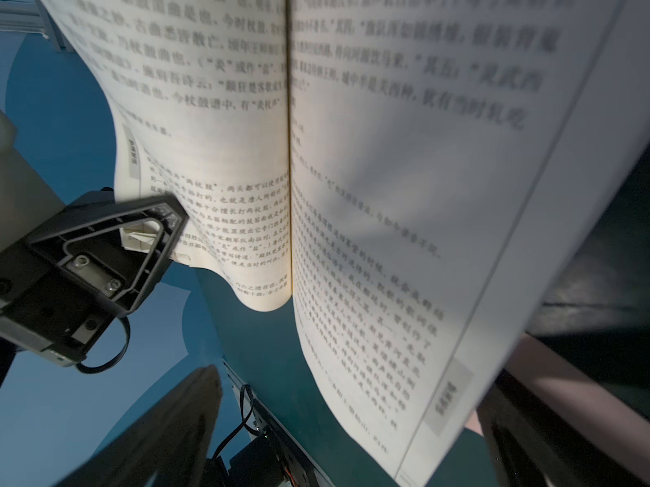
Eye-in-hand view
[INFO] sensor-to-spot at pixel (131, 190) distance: 16 cm
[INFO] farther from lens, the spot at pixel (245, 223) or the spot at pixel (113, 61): the spot at pixel (245, 223)
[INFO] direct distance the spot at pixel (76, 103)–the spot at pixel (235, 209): 69 cm
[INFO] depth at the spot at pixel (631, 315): 6 cm
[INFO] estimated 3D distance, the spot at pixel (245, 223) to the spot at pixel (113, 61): 7 cm
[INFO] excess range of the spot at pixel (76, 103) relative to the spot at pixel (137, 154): 43 cm
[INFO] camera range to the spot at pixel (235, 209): 13 cm
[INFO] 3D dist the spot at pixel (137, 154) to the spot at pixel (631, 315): 20 cm
